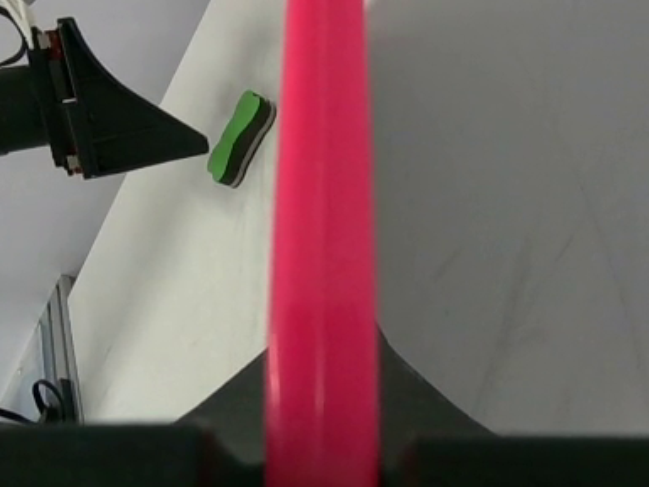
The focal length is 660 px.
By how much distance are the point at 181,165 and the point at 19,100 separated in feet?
0.736

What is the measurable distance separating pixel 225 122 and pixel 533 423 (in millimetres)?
409

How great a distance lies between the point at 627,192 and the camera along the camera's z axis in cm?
23.0

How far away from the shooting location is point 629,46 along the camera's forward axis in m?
0.249

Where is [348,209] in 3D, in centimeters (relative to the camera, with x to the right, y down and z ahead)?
(0.3, -0.4, 7.1)

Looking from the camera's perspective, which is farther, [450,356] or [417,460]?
[450,356]

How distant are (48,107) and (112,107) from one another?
39mm

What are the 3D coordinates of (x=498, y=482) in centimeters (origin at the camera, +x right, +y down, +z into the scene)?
(0.8, 1.2, 3.2)

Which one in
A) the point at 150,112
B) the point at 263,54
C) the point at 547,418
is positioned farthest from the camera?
the point at 263,54

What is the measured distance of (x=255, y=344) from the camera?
40.8 cm

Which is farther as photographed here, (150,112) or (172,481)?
(150,112)

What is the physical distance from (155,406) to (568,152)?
1.196ft

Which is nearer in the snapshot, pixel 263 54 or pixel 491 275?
pixel 491 275

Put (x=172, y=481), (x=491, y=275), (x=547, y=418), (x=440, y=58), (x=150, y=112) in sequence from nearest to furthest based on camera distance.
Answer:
1. (x=172, y=481)
2. (x=547, y=418)
3. (x=491, y=275)
4. (x=440, y=58)
5. (x=150, y=112)

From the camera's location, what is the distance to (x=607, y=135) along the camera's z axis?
9.63 inches

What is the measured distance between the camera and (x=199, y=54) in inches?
27.52

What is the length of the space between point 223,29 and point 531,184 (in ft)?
1.559

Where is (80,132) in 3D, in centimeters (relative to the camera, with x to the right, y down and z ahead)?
(-15.5, -7.1, 41.7)

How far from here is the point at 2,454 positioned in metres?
0.033

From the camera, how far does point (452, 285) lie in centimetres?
28.7

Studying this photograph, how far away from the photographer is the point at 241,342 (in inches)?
16.56

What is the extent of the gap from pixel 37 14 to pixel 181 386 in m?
0.480

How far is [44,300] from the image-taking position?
0.862 meters
